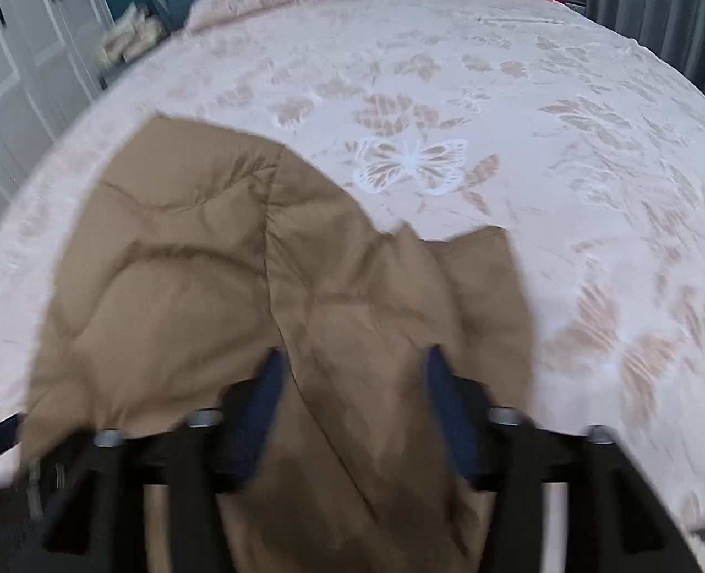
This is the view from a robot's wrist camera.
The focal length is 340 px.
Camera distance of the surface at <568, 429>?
Approximately 15.9 centimeters.
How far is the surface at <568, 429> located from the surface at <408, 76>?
Somewhere around 47.1 centimeters.
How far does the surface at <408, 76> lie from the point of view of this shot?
41.9 centimeters, roughly.
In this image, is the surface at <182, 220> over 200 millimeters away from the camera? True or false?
false
